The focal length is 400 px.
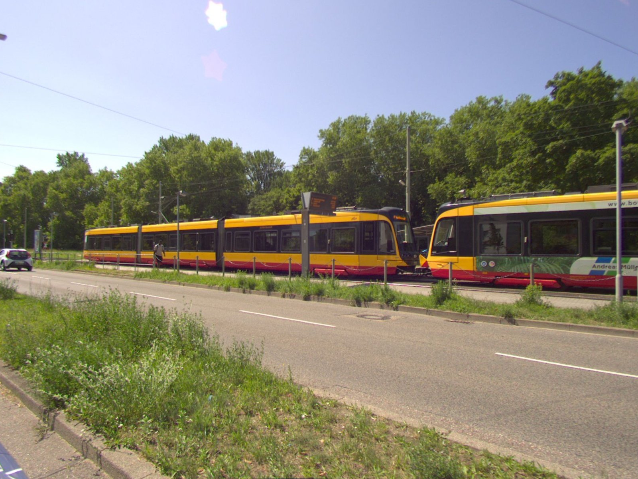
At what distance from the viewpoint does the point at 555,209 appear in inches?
562

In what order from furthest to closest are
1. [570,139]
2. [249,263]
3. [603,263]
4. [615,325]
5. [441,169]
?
[441,169]
[570,139]
[249,263]
[603,263]
[615,325]

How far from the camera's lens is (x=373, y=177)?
6319 cm

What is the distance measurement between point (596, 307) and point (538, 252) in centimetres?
516

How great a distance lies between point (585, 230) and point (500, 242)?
260cm

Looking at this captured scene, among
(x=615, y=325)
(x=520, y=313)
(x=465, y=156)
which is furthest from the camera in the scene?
(x=465, y=156)

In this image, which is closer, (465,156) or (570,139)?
(570,139)

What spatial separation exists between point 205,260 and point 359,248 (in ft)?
40.5

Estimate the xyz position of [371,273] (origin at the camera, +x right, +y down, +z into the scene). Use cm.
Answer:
(242, 155, 1882)

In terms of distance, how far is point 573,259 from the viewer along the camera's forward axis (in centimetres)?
1391

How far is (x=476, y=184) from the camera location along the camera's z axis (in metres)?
60.2

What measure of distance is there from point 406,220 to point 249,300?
402 inches

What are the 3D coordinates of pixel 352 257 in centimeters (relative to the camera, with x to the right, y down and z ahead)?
(160, 84, 1931)

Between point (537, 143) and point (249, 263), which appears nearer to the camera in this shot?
point (249, 263)

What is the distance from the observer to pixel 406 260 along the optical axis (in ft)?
59.7

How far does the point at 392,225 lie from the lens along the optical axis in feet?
68.2

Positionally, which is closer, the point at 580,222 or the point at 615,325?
the point at 615,325

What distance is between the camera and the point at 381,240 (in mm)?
18640

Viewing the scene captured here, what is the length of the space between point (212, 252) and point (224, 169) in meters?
55.3

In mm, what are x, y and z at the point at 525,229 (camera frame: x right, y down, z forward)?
(7455, -351, 14850)

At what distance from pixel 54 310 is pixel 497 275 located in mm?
14175

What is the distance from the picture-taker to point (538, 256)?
1450 cm

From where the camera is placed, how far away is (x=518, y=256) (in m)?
14.8
